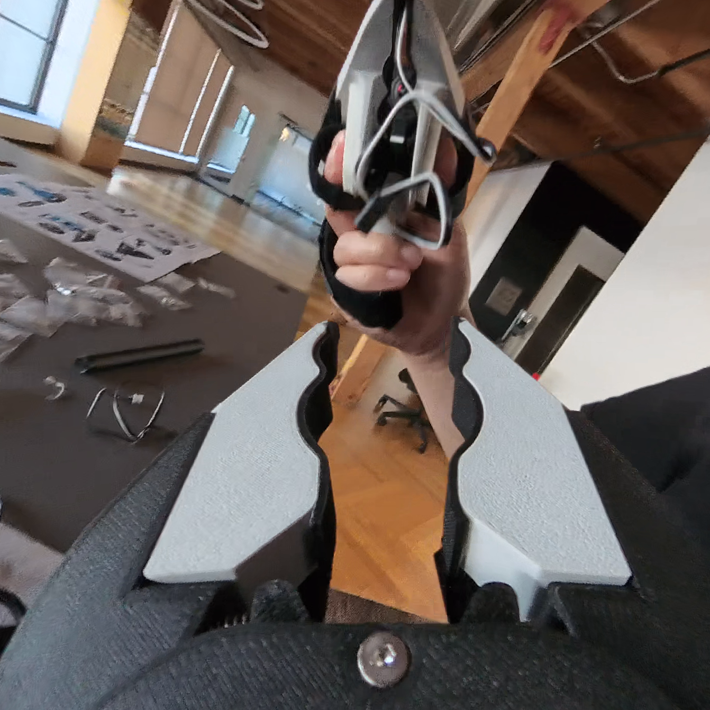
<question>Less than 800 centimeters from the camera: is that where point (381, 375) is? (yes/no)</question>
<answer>Yes</answer>
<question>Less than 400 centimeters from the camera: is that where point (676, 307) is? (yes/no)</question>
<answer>Yes</answer>
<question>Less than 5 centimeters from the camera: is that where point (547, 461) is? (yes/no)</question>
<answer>No</answer>
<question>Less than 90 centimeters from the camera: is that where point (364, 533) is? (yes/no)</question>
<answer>No</answer>
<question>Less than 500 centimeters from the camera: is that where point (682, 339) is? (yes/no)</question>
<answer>Yes</answer>
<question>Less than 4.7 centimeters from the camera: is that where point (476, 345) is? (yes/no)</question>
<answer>No</answer>
